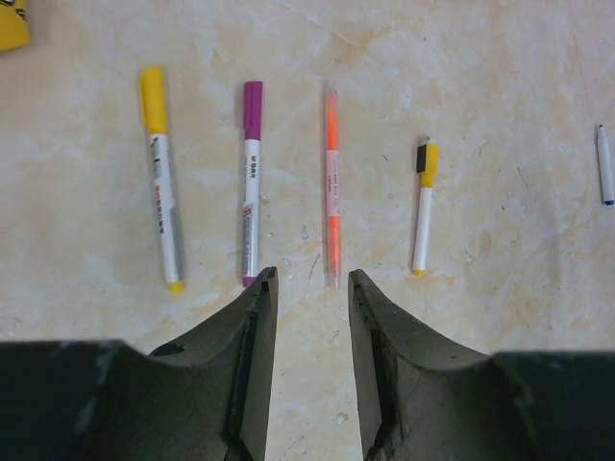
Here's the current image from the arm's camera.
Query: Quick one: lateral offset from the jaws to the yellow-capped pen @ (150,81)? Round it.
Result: 10 centimeters to the left to line up with the yellow-capped pen @ (150,81).
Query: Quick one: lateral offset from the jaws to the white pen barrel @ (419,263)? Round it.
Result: 8 centimeters to the right to line up with the white pen barrel @ (419,263).
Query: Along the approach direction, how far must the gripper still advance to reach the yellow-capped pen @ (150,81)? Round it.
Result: About 14 centimeters along the axis.
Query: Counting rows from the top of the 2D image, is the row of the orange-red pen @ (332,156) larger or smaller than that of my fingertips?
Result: The row number is smaller for the orange-red pen @ (332,156).
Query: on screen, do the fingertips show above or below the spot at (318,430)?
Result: The fingertips appear above the spot at (318,430) in the image.
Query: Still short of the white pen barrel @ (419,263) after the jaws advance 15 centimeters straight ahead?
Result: no
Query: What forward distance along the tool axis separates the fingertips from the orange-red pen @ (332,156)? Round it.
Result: Roughly 14 centimeters ahead of the tips.
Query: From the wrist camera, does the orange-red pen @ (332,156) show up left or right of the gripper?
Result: right
